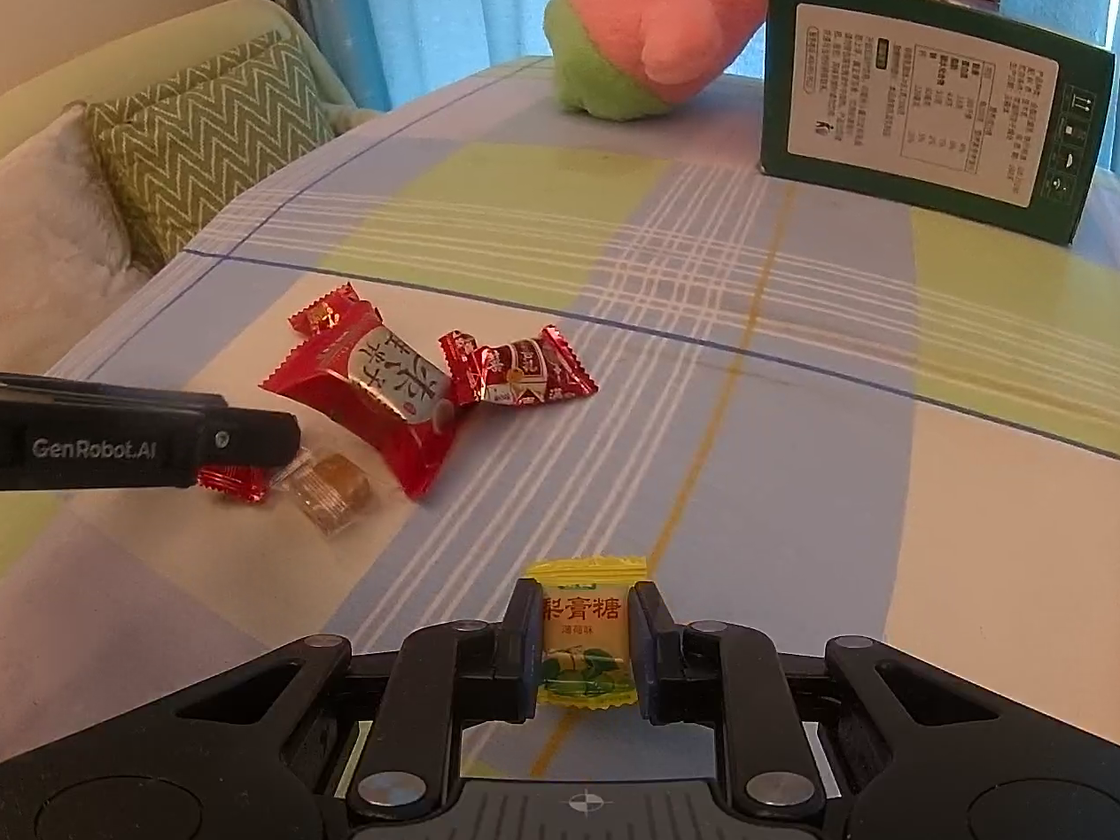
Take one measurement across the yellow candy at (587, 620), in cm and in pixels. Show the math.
Physical span: about 3.2 cm
Opposite edges: (587, 556), (587, 710)
Apparent span = 710 - 556 = 154 px
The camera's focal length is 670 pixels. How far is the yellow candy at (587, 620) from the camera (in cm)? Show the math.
Depth = focal length * physical span / apparent span = 670 * 3.2 / 154 = 13.9 cm
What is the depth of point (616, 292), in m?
0.287
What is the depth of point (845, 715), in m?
0.077
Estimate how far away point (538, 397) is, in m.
0.236
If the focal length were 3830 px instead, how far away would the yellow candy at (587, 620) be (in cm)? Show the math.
Depth = focal length * physical span / apparent span = 3830 * 3.2 / 154 = 79.6 cm
